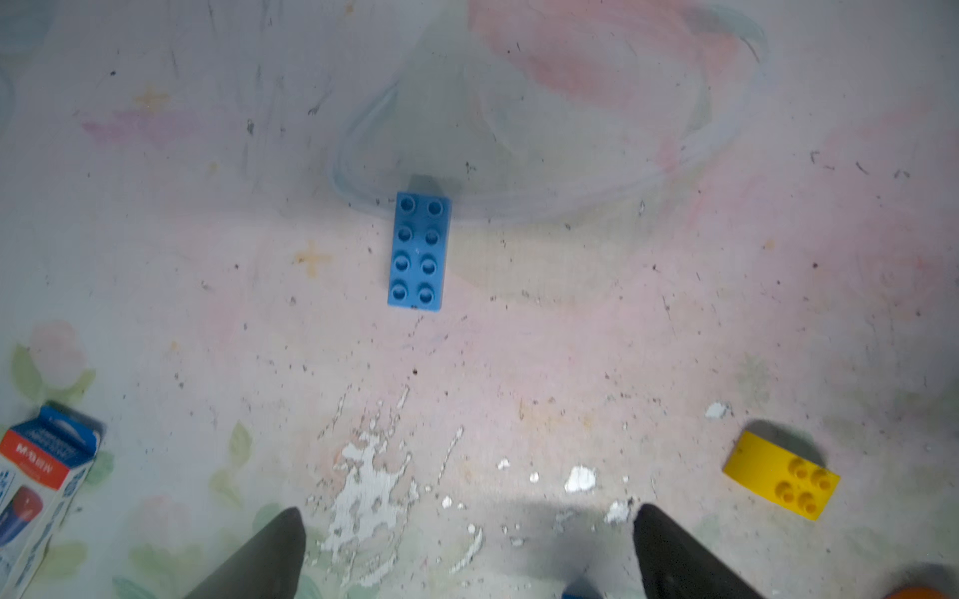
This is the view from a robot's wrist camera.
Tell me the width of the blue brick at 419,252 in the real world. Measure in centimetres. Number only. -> 3.2
